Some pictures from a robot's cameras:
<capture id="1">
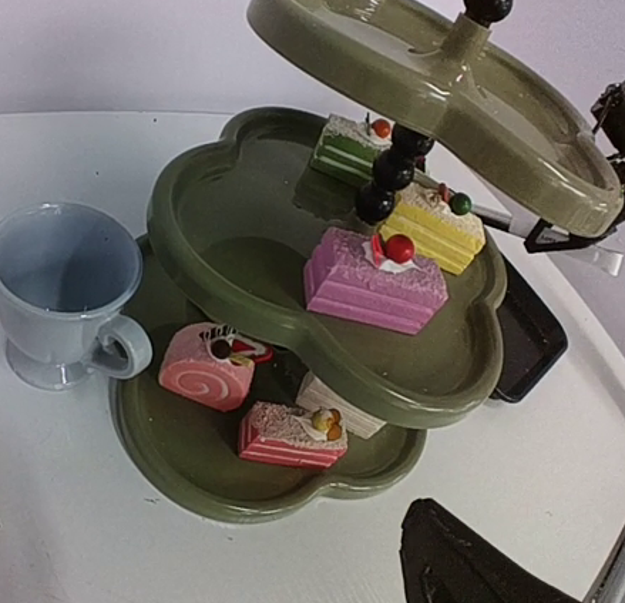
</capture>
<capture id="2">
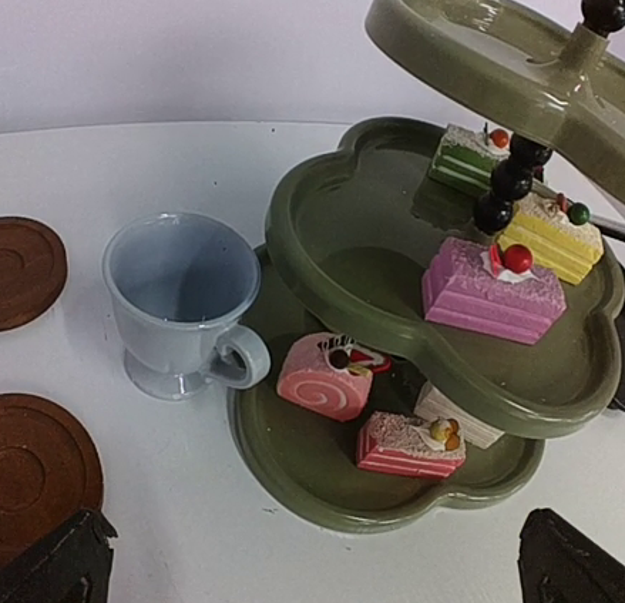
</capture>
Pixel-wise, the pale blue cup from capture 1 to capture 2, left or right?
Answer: right
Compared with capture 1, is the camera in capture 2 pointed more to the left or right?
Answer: left
